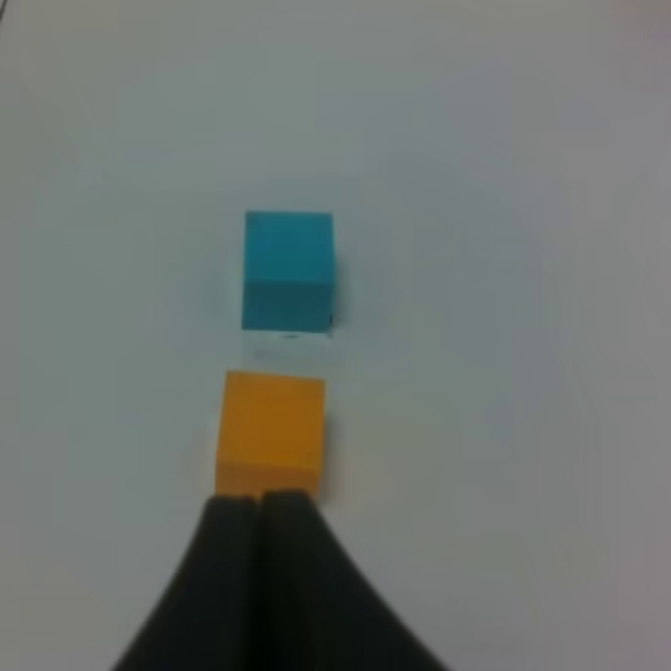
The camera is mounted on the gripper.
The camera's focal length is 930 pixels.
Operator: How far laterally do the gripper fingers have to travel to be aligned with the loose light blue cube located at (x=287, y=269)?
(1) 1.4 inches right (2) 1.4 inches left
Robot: 1
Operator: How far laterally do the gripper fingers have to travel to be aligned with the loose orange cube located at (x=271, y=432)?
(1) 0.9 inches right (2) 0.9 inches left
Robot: 1
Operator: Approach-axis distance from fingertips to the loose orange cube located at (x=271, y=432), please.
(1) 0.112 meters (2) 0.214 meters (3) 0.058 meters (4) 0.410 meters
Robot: 2
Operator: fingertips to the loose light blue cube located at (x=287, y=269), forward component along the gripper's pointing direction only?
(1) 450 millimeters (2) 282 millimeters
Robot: 2
